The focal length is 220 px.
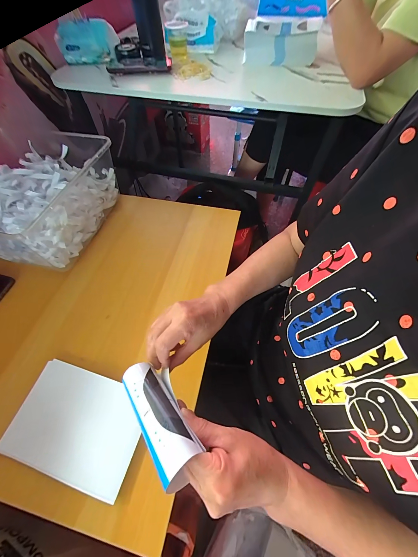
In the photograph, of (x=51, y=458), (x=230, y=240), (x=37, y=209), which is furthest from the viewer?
(x=230, y=240)

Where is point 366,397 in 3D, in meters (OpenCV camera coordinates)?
(0.132, 0.099, 0.182)

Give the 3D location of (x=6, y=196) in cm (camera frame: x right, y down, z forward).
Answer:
(-38.9, -15.6, 41.9)

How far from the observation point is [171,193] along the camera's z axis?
1299 mm

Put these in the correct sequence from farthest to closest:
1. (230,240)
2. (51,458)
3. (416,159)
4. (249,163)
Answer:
(249,163) → (230,240) → (51,458) → (416,159)

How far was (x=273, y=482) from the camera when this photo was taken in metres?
0.213

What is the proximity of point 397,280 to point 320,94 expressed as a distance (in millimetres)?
598

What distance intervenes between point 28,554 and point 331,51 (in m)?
1.257

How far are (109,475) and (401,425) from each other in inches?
13.07

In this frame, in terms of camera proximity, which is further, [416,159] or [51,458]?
[51,458]

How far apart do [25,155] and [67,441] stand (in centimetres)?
61.4

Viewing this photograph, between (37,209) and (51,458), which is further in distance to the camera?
(37,209)

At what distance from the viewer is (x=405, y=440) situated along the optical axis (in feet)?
0.512

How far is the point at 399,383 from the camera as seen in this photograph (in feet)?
0.532

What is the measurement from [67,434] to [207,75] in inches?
32.63

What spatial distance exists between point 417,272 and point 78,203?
529 millimetres

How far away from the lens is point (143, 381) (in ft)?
0.817

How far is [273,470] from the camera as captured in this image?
0.710 ft

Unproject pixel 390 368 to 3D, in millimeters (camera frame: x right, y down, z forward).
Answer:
(140, 70, 169)

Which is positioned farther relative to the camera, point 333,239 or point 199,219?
point 199,219

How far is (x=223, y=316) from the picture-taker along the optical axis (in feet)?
1.023

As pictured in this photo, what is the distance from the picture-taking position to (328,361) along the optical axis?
216mm

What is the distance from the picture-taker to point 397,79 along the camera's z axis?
1.807 ft
